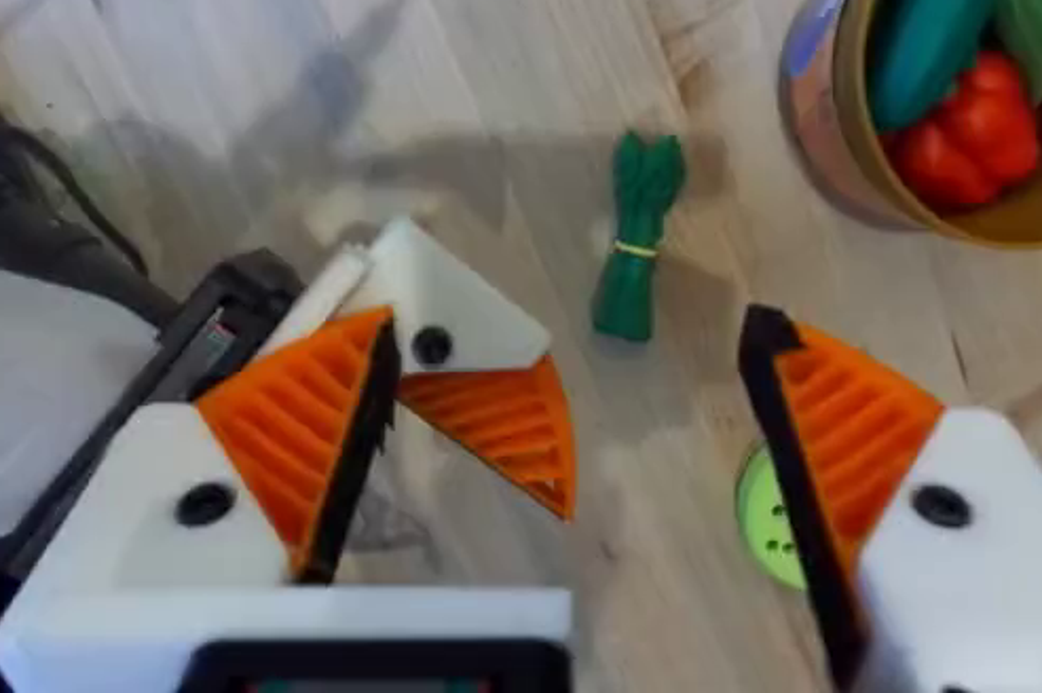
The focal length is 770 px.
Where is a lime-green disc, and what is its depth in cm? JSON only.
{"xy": [764, 520], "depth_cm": 39.2}
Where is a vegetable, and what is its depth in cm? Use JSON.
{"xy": [964, 153], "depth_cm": 32.6}
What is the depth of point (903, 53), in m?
0.279
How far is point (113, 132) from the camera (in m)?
0.350
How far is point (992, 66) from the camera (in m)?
0.319
